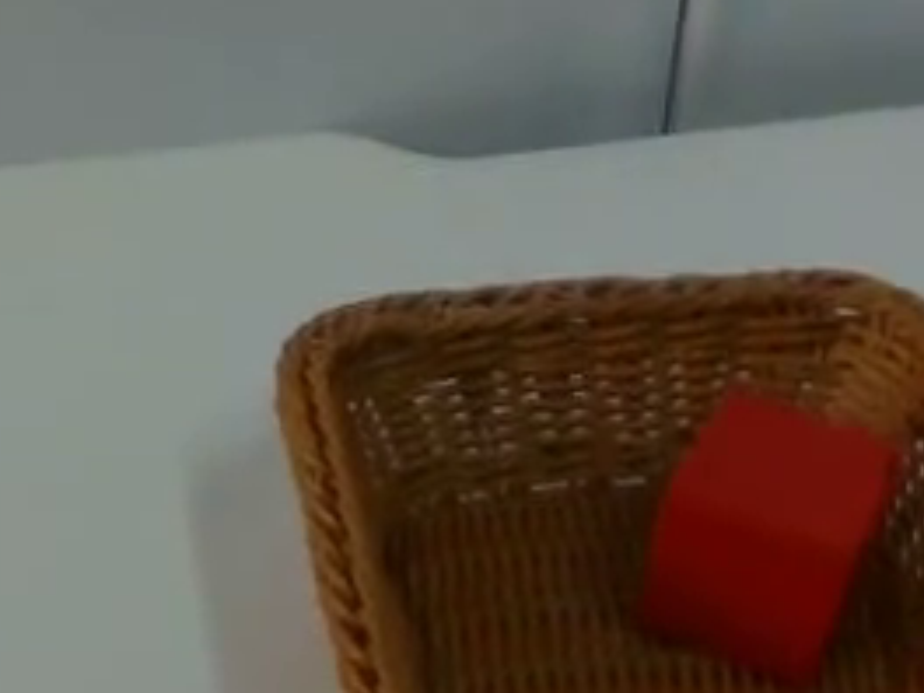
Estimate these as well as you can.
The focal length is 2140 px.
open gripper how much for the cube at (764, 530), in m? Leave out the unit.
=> 0.049
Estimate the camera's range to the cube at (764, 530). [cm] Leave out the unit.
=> 53.5
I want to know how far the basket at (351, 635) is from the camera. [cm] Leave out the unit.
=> 51.6
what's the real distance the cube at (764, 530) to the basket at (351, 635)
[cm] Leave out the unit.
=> 10.9
